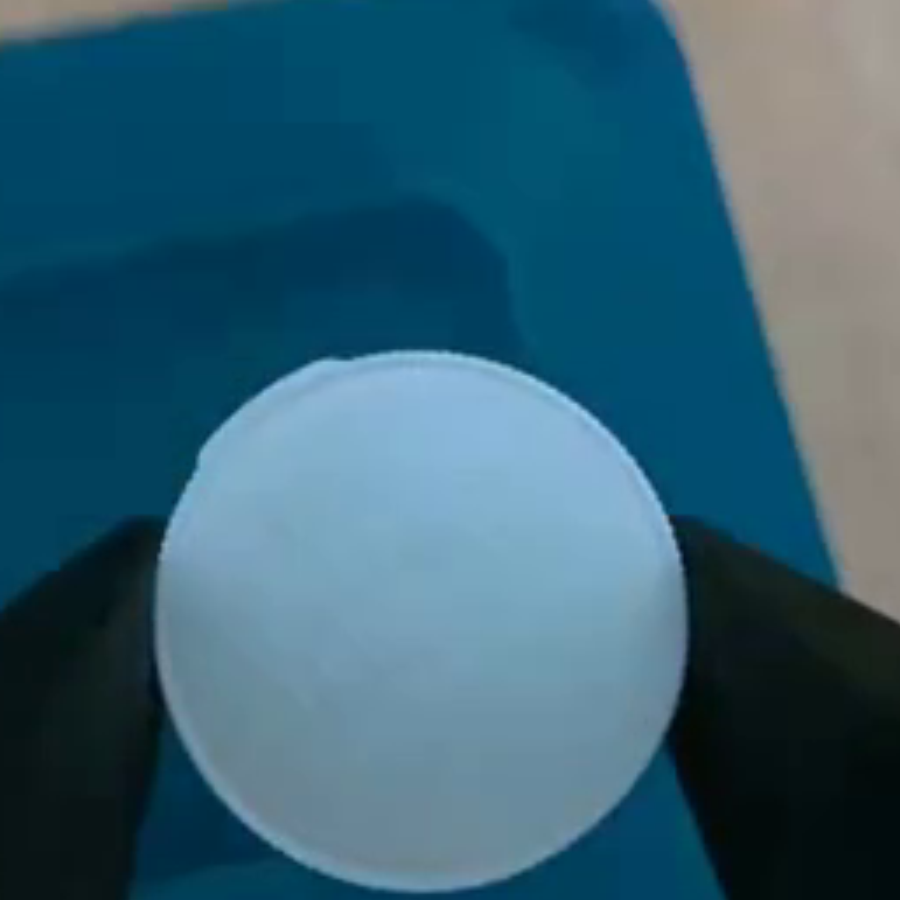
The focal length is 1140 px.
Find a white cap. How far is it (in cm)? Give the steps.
Position in the image: (418, 607)
Edges: (420, 355), (420, 887)
Size in the image = 887 - 355 = 532 px
Real size ≈ 4.4 cm
Depth = focal length * real size / size in the image = 1140 * 4.4 / 532 = 9.4 cm
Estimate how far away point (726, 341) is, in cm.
13.6
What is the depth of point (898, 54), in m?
0.215
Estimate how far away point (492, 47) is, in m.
0.150
